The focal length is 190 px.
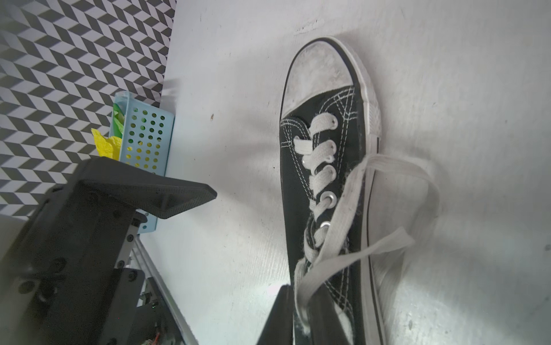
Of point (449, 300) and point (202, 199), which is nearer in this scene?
point (449, 300)

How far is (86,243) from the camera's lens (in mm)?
123

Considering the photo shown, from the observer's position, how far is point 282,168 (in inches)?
6.86

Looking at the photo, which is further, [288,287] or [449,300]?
[449,300]

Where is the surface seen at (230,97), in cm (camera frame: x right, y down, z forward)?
(-7.5, -10.8, 27.9)

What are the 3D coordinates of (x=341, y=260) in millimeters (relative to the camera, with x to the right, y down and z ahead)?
(29, 38, 97)

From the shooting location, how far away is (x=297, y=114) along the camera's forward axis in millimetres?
161

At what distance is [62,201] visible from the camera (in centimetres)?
11.6

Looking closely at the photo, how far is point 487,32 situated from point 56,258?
0.891ft

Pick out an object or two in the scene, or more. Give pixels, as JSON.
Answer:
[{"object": "lace", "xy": [337, 221]}]

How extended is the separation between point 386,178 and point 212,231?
0.778ft

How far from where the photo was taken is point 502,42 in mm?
105

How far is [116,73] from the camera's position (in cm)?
49.5

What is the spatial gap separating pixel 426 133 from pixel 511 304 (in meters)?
0.09

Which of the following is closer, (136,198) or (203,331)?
(136,198)

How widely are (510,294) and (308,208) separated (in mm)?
110

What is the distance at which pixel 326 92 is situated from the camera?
0.474 feet

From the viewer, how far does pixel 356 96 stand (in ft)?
0.42
